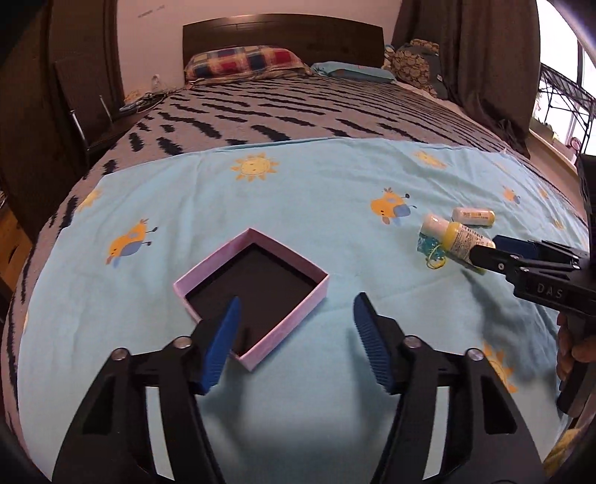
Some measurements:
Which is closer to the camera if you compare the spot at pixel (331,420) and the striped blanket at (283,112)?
The spot at pixel (331,420) is nearer.
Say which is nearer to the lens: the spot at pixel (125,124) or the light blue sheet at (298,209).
The light blue sheet at (298,209) is in front.
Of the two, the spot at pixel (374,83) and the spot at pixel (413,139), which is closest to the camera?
The spot at pixel (413,139) is in front.
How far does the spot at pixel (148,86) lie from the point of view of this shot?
Roughly 110.0 cm.
